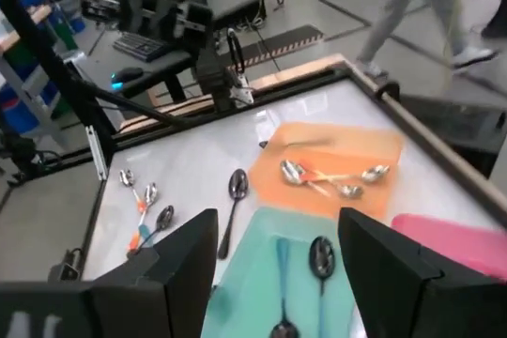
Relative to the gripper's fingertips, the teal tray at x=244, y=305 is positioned 0.01 m to the left, 0.31 m down and 0.27 m forward.
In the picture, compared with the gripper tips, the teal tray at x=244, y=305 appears lower.
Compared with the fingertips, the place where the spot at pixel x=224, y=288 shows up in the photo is lower.
